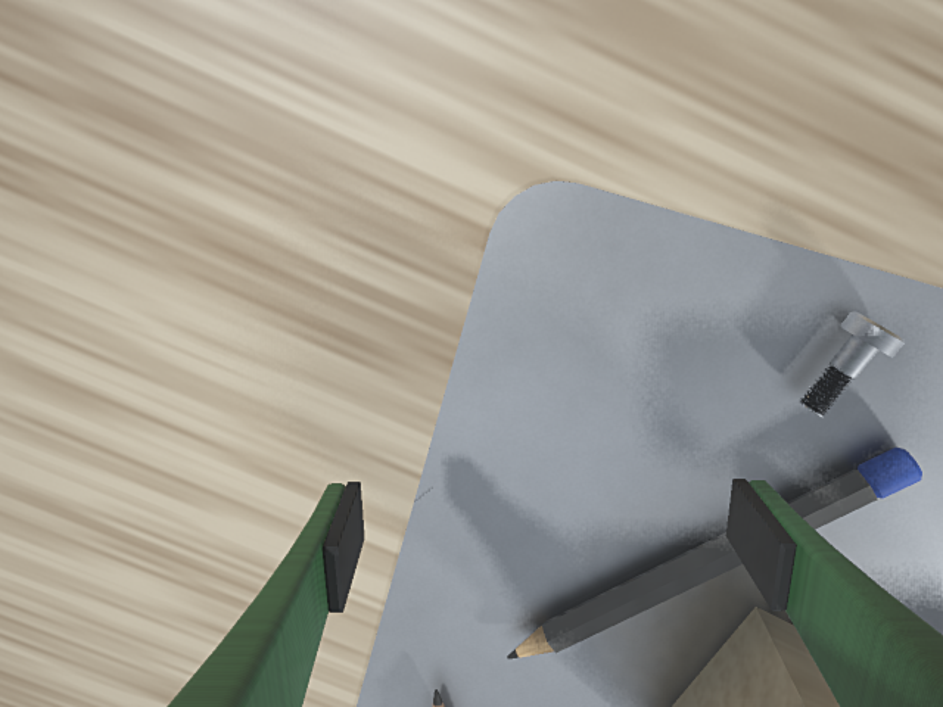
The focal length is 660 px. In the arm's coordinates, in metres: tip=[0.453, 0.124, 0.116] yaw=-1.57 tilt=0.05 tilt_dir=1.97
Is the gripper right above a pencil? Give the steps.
Pencil: pixel (718, 556)
Where the gripper would land: (537, 405)
Gap right in the picture: about 0.042 m
Gap up in the picture: about -0.034 m
Picture right, in the arm's axes = (cos(yaw), sin(yaw)) = (cos(-1.57), sin(-1.57)) = (0.001, -1.000)
Picture up, in the arm's axes = (-sin(yaw), cos(yaw)) = (1.000, 0.001)
Move = gap right * picture right + gap up * picture up = 0.042 * (0.001, -1.000) + (-0.034) * (1.000, 0.001) = (-0.034, -0.042) m
Target = tip + move = (0.453, 0.124) + (-0.034, -0.042) = (0.419, 0.082) m
Length of the move = sqrt((-0.034)^2 + (-0.042)^2) = 0.054 m
Lined up (within 0.02 m)? 0.054 >= 0.02, so no
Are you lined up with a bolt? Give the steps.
Bolt: pixel (850, 361)
Where the gripper would land: (537, 405)
Gap right in the picture: about 0.063 m
Gap up in the picture: about 0.014 m
Picture right, in the arm's axes = (cos(yaw), sin(yaw)) = (cos(-1.57), sin(-1.57)) = (0.001, -1.000)
Picture up, in the arm's axes = (-sin(yaw), cos(yaw)) = (1.000, 0.001)
Move = gap right * picture right + gap up * picture up = 0.063 * (0.001, -1.000) + 0.014 * (1.000, 0.001) = (0.014, -0.063) m
Target = tip + move = (0.453, 0.124) + (0.014, -0.063) = (0.467, 0.061) m
Length of the move = sqrt(0.014^2 + (-0.063)^2) = 0.065 m
Lined up (within 0.02 m)? 0.065 >= 0.02, so no
